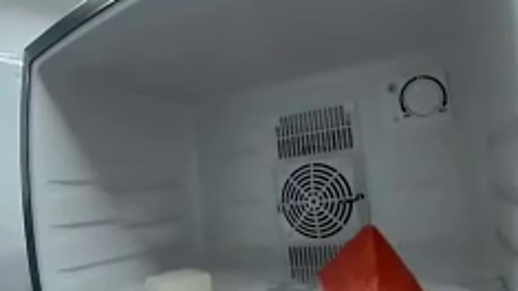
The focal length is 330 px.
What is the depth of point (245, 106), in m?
0.41
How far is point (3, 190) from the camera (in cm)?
220.3
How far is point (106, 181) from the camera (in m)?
0.32
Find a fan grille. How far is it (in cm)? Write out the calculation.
Location: (318, 199)
Opposite edges: (291, 227), (342, 176)
Span in pixels = sqrt((342 - 291)^2 + (227 - 176)^2) = 72 px
Physical span: about 8.4 cm
Distance = focal length * physical span / span in pixels = 330 * 8.4 / 72 = 38.5 cm
